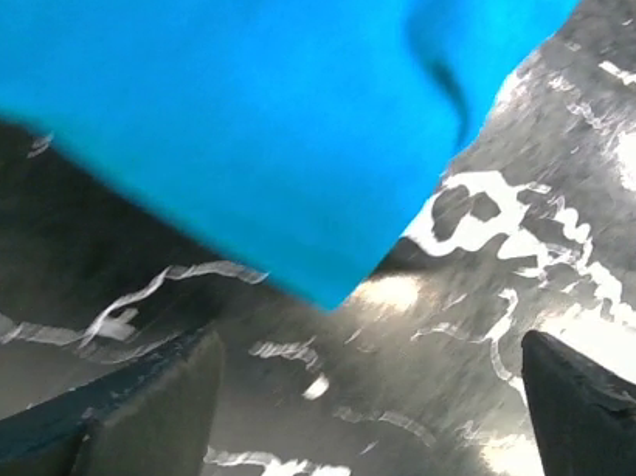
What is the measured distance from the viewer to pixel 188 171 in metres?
0.119

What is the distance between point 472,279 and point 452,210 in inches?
0.91

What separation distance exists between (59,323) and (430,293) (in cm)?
9.6

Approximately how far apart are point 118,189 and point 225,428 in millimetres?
73

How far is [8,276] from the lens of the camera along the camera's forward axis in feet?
0.474

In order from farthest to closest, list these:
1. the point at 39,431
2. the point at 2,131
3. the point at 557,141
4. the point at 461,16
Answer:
the point at 557,141 → the point at 2,131 → the point at 461,16 → the point at 39,431

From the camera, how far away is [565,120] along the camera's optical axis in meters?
0.160

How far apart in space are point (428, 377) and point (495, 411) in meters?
0.030

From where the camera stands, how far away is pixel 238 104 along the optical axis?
0.112m

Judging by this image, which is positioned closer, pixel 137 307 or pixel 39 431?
pixel 39 431

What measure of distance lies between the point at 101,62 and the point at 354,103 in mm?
45

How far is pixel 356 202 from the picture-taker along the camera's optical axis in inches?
4.81

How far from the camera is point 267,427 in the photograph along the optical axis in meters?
0.174

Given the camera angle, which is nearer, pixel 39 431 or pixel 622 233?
pixel 39 431

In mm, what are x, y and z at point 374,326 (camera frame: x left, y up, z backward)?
(-16, -25, -170)

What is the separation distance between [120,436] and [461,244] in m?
0.106

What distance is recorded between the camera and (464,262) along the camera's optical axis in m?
0.169

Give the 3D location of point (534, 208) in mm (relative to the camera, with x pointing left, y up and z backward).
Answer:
(-62, 9, -168)

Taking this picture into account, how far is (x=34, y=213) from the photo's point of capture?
0.462 ft

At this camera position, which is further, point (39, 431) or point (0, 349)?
point (0, 349)

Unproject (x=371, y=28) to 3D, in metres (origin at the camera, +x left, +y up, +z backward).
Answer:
(-0.009, 0.036, -0.107)

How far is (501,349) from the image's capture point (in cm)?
18.3

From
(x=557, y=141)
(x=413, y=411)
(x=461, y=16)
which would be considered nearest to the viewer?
(x=461, y=16)
